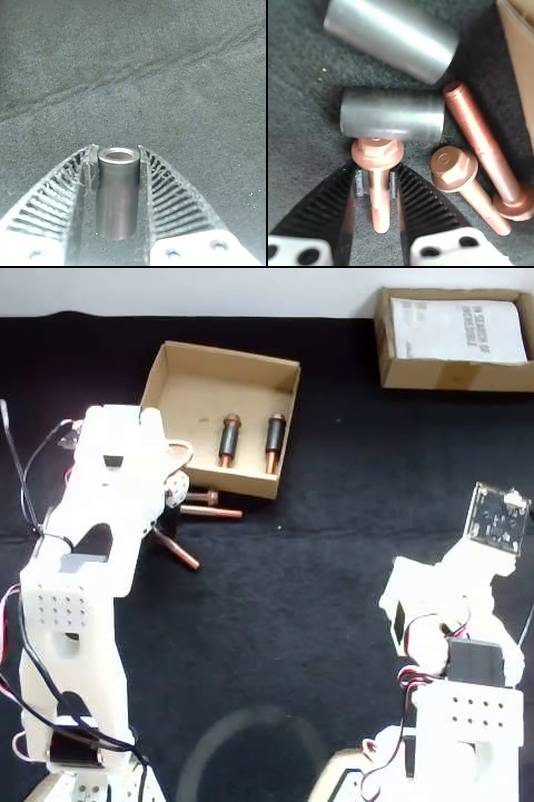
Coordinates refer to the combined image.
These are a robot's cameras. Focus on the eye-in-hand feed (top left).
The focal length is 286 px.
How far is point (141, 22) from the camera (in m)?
0.236
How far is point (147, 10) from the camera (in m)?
0.238
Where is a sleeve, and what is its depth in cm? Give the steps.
Pixel: (118, 196)
Edge pixels: (114, 240), (120, 147)
Size in pixels = √((120 − 114)² + (240 − 147)²) = 93 px
Real size ≈ 4.0 cm
Depth = focal length × real size ÷ size in pixels = 286 × 4.0 ÷ 93 = 12.3 cm
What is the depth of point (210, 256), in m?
0.075
